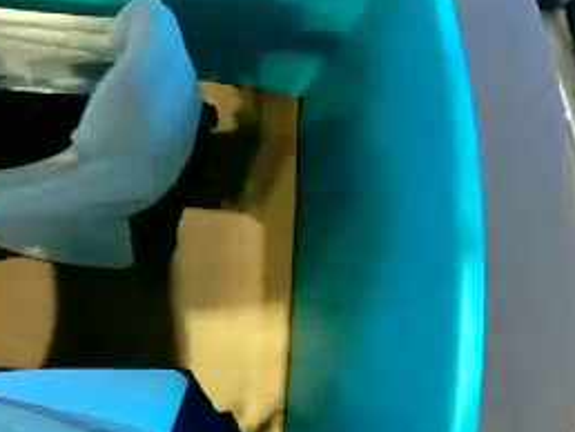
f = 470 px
What's the camera's distance to the spot at 293,377 (inches)? Digits only. 8.7
is the spot at 30,205 behind the spot at 70,83 depth-wise nope
Report the point-to-point distance between the spot at 529,332 and the spot at 498,23. Measure in inches. Digits only. 10.1
Judging by depth only, is the spot at 498,23 nearer to the viewer than the spot at 406,359? nope
Range to the spot at 110,92 (inches)? Digits only. 4.6
Depth reading at the spot at 529,332 (inches)? Digits only. 11.3
